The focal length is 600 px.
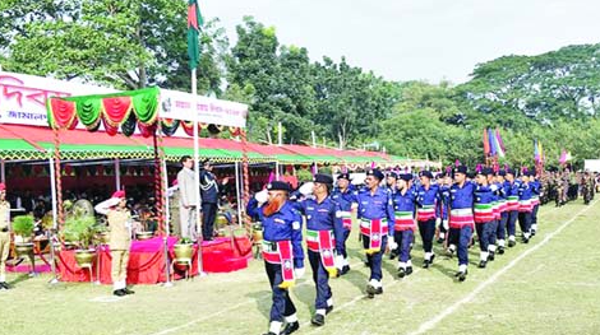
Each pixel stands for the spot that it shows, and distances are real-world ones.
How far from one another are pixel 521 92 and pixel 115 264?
214 ft

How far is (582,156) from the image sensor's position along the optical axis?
44.5 metres

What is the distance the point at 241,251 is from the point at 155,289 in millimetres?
2553

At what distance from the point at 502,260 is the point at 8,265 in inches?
398

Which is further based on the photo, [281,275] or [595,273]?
[595,273]

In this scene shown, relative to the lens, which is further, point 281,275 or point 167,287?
point 167,287

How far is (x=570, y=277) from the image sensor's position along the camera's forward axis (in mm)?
9037

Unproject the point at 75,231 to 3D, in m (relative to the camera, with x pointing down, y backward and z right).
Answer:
(1.11, -10.46, -3.87)

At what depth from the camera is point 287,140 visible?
39759mm

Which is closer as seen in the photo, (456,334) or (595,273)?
(456,334)

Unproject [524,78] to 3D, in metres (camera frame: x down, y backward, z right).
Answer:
(-10.43, -68.89, 26.16)

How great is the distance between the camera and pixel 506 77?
69.1m

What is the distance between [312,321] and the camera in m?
6.81

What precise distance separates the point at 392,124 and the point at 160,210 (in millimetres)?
47673

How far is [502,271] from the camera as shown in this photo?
985 cm

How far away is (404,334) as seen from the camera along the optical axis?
622 cm

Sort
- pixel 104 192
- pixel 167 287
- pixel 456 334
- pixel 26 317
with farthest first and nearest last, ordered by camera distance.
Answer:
pixel 104 192 > pixel 167 287 > pixel 26 317 > pixel 456 334

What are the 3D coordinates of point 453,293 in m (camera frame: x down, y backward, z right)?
(1.78, -8.21, 2.16)

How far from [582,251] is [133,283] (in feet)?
28.4

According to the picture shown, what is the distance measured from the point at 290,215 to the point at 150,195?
56.8 ft

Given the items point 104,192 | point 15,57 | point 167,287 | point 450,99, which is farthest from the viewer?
point 450,99

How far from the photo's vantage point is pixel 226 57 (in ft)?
125

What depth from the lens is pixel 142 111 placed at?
10551 millimetres
